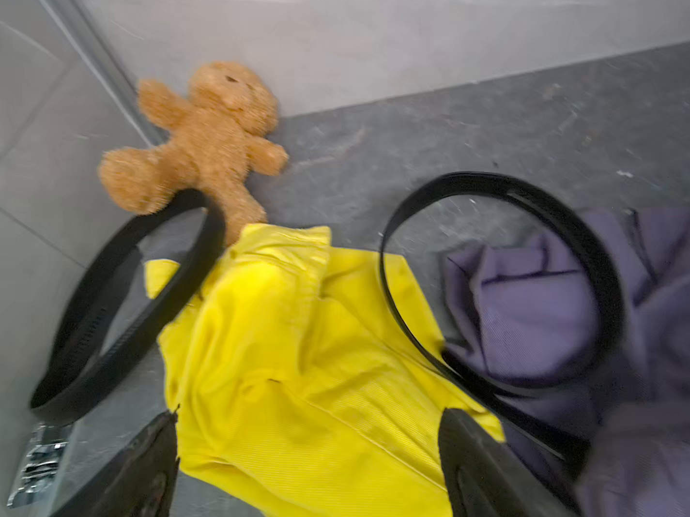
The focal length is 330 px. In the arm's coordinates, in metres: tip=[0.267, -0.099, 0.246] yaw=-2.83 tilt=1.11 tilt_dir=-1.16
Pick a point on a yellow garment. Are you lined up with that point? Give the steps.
Yellow garment: pixel (311, 401)
Where the gripper would land if lowered vertically: (357, 473)
Gap right in the picture: about -0.034 m
Gap up in the picture: about 0.049 m
Picture right, in the arm's axes = (cos(yaw), sin(yaw)) = (cos(-2.83), sin(-2.83)) = (-0.952, -0.307)
Picture up, in the arm's axes = (-sin(yaw), cos(yaw)) = (0.307, -0.952)
Move = gap right * picture right + gap up * picture up = -0.034 * (-0.952, -0.307) + 0.049 * (0.307, -0.952) = (0.047, -0.036) m
Target = tip + move = (0.267, -0.099) + (0.047, -0.036) = (0.314, -0.135) m
Length of the move = sqrt(0.047^2 + (-0.036)^2) = 0.059 m
Lined up (within 0.02 m)? 0.059 >= 0.02, so no
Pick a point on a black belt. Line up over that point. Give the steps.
Black belt: pixel (508, 189)
Where the gripper would land if lowered vertically: (357, 473)
Gap right in the picture: about 0.202 m
Gap up in the picture: about 0.270 m
Picture right, in the arm's axes = (cos(yaw), sin(yaw)) = (cos(-2.83), sin(-2.83)) = (-0.952, -0.307)
Picture up, in the arm's axes = (-sin(yaw), cos(yaw)) = (0.307, -0.952)
Move = gap right * picture right + gap up * picture up = 0.202 * (-0.952, -0.307) + 0.270 * (0.307, -0.952) = (-0.109, -0.319) m
Target = tip + move = (0.267, -0.099) + (-0.109, -0.319) = (0.158, -0.418) m
Length of the move = sqrt((-0.109)^2 + (-0.319)^2) = 0.337 m
Already lined up (within 0.02 m)? 0.337 >= 0.02, so no
